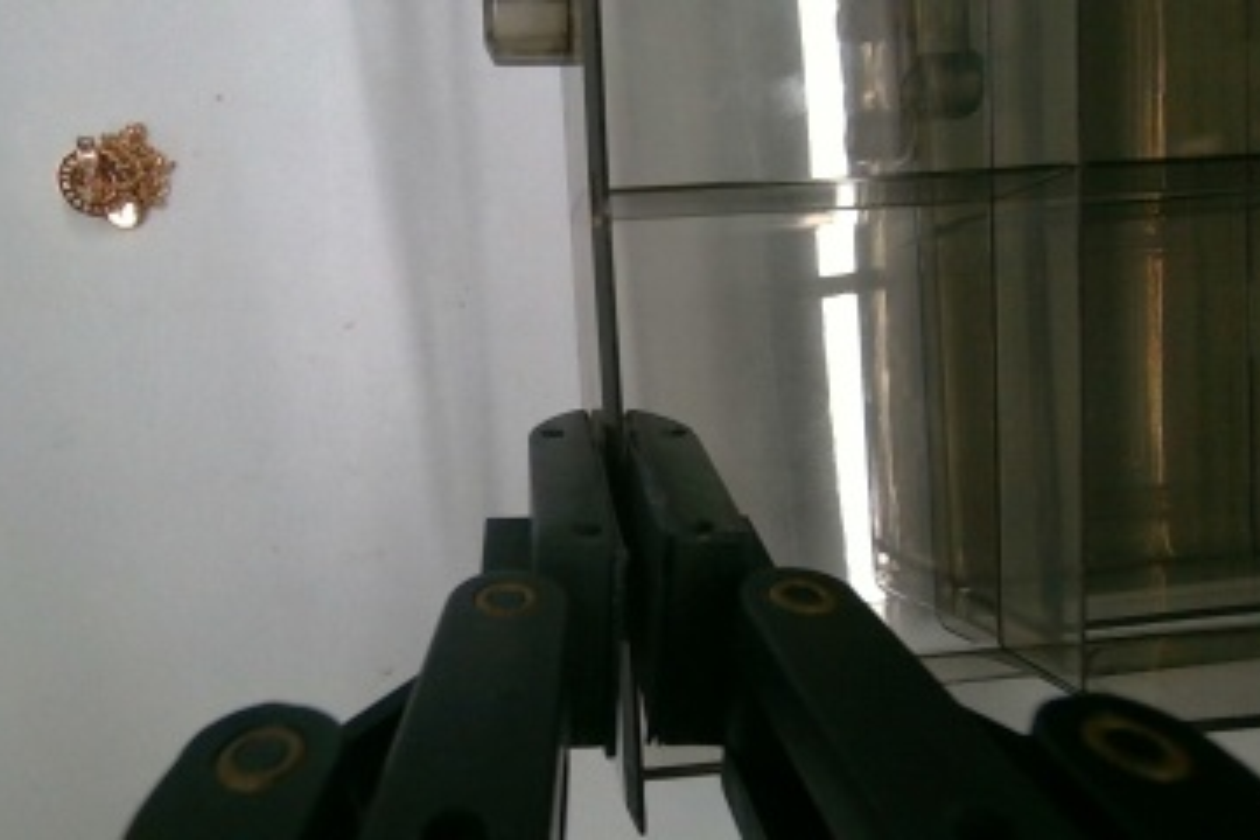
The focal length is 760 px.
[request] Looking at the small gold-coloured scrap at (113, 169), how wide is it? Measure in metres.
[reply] 0.018 metres
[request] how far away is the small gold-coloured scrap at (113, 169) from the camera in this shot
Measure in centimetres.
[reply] 14.6 centimetres
